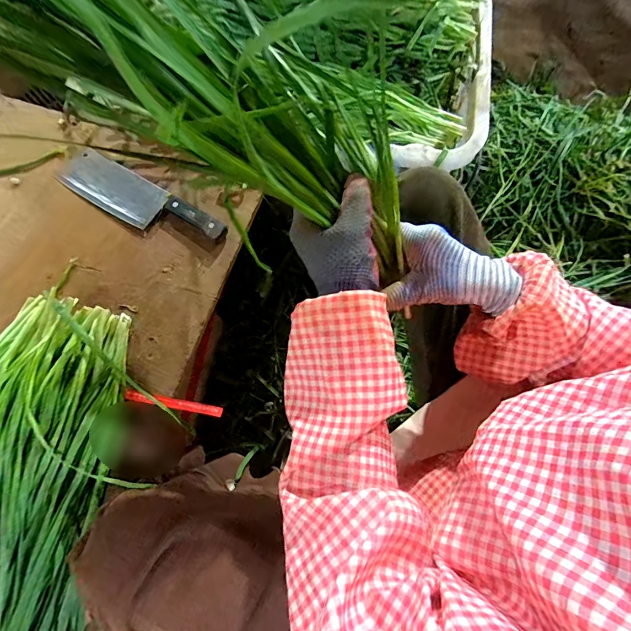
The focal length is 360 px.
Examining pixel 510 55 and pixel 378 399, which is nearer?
pixel 378 399

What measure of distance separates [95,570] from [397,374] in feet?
1.083

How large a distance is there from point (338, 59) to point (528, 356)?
0.574 meters

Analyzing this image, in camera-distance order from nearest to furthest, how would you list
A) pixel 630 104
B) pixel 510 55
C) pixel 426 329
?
pixel 426 329, pixel 630 104, pixel 510 55

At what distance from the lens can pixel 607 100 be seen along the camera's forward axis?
2.907 feet

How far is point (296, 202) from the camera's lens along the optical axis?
0.274 metres

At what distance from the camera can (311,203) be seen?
0.288m

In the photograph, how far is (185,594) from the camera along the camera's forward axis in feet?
1.085

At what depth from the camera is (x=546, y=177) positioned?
2.468 ft

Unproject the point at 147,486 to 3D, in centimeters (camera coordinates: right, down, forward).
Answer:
(-18.7, 19.2, 40.1)

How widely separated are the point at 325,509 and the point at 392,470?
0.074 meters

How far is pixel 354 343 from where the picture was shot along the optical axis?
0.290 meters

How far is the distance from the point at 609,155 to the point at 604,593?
2.945ft

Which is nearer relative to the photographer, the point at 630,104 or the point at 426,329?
the point at 426,329

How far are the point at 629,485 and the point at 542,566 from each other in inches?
2.22

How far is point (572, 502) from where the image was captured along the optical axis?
19.4 centimetres

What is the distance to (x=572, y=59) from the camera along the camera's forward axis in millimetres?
1089

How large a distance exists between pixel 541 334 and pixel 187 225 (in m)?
0.452

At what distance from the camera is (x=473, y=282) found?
335mm

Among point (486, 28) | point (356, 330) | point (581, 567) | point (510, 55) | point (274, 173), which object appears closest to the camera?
point (581, 567)

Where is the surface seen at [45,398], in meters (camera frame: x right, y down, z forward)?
(-0.302, 0.092, 0.401)

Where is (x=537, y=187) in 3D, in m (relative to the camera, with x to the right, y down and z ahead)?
(0.467, -0.271, 0.755)

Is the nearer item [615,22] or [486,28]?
[486,28]
